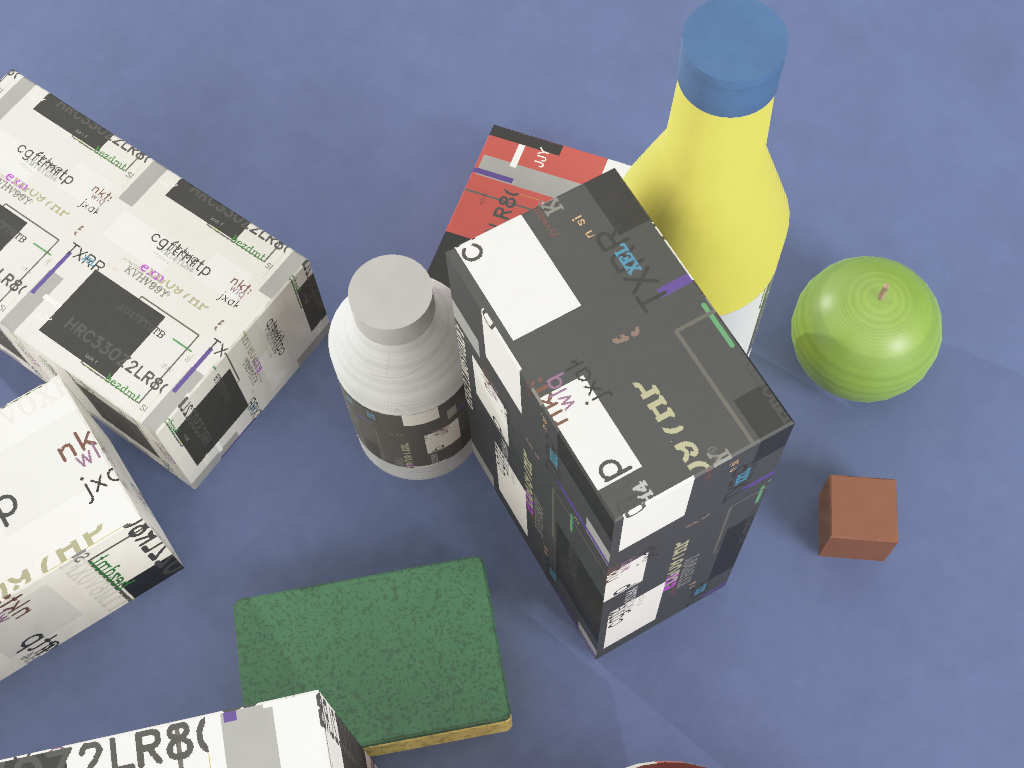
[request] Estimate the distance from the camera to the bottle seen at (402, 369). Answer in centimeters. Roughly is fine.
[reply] 50 cm
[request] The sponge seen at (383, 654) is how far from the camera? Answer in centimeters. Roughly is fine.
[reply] 52 cm
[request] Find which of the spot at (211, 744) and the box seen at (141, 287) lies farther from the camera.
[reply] The box seen at (141, 287)
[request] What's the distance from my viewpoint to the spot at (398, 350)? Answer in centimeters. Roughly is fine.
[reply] 49 cm
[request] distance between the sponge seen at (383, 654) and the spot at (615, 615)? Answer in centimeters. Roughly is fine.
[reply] 9 cm
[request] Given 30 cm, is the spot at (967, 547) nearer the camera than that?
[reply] No
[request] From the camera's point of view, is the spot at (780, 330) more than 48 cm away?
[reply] Yes
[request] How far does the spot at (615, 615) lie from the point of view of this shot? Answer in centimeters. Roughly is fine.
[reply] 49 cm
